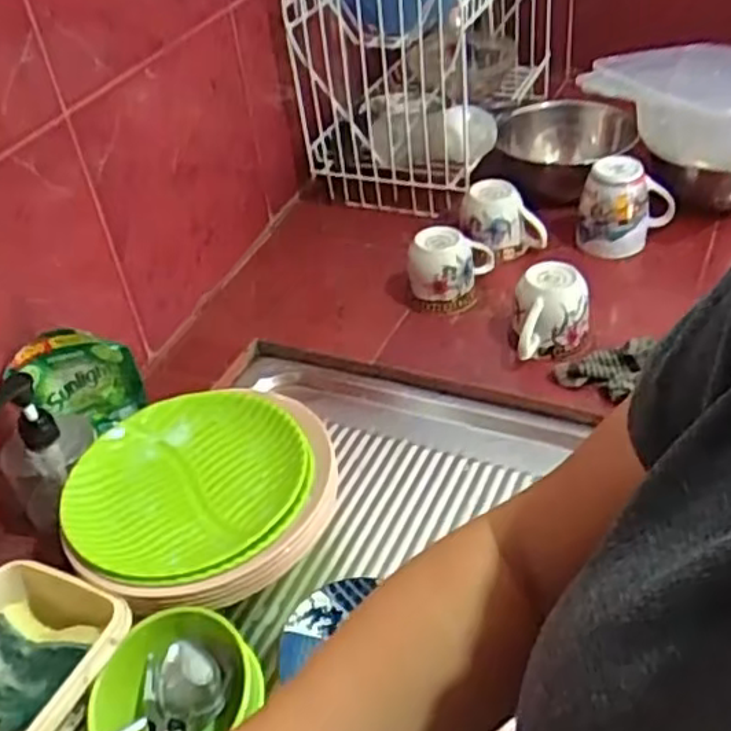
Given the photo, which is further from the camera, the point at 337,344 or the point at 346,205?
the point at 346,205

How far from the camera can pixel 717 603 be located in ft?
0.691

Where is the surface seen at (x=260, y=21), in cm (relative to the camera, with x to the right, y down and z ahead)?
(-12.1, -39.6, 92.0)

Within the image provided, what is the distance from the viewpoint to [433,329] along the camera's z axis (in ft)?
2.940

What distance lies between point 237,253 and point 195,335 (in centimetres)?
14.5

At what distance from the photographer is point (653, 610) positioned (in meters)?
0.227

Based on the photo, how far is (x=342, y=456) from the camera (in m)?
0.796

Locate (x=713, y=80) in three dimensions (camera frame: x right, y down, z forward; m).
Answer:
(0.405, -0.331, 0.931)

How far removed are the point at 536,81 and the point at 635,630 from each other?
1.153 meters

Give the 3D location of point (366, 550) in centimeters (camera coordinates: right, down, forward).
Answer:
(0.1, 16.3, 72.4)

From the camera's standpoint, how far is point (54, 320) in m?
0.726

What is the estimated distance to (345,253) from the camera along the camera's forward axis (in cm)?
100.8

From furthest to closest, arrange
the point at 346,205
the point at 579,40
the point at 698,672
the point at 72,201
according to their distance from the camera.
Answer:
the point at 579,40, the point at 346,205, the point at 72,201, the point at 698,672

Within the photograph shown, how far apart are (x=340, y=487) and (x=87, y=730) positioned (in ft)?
1.022

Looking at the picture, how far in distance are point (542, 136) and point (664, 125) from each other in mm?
167

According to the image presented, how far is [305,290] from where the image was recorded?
3.138 feet

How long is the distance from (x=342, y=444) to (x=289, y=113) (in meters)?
0.569

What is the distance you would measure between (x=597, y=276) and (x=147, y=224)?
52.2 cm

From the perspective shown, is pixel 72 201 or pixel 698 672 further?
pixel 72 201

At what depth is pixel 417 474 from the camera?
0.771 meters

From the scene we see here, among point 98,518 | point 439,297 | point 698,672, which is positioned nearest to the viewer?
point 698,672

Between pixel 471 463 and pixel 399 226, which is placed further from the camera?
pixel 399 226

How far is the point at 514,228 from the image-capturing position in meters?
0.952
